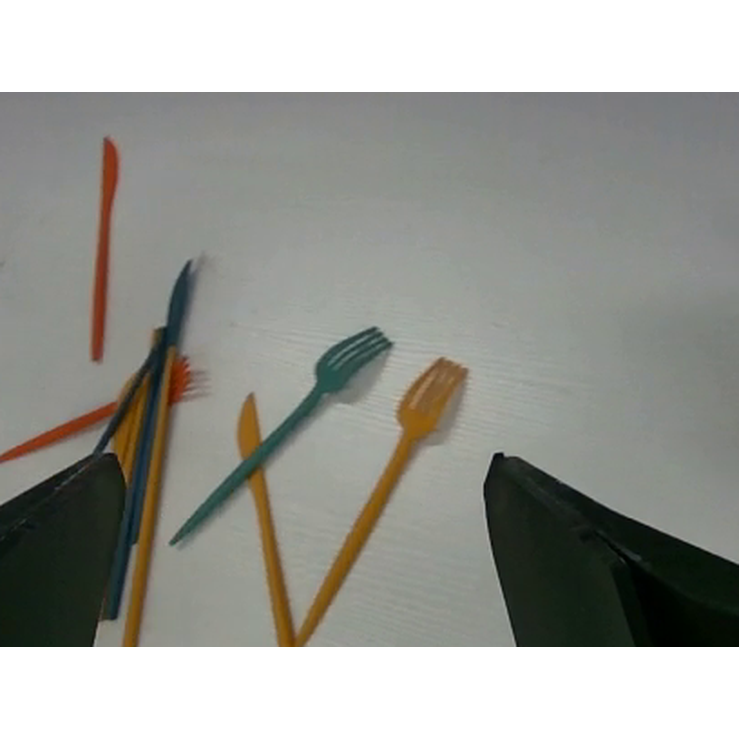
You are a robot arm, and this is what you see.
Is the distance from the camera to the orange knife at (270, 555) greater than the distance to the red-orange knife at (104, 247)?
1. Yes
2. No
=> 2
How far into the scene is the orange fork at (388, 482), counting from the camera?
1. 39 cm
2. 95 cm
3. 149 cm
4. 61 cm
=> 1
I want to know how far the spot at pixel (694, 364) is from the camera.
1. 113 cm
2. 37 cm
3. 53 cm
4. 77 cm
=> 2
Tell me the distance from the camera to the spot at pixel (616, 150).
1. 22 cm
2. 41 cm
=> 2
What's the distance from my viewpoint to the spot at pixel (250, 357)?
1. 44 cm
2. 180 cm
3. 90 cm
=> 1
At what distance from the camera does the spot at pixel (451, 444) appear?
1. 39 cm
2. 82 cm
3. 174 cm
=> 1
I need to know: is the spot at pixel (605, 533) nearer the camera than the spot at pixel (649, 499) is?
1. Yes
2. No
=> 1
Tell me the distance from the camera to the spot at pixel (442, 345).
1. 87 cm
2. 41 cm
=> 2
